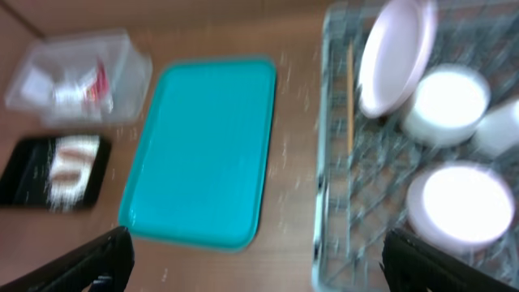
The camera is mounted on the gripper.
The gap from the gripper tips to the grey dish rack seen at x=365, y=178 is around 41.0 cm.
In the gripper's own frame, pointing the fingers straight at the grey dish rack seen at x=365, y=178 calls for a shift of 18.7 cm right and 17.3 cm down.
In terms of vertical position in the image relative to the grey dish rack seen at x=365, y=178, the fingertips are further down.
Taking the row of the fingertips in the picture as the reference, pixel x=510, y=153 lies above it.
